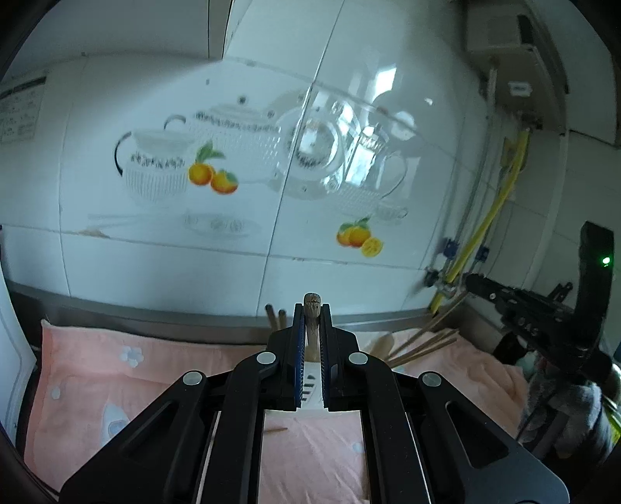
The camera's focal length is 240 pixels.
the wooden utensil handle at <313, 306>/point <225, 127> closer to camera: wooden utensil handle at <313, 306>
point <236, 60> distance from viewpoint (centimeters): 21.0
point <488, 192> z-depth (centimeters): 49.4
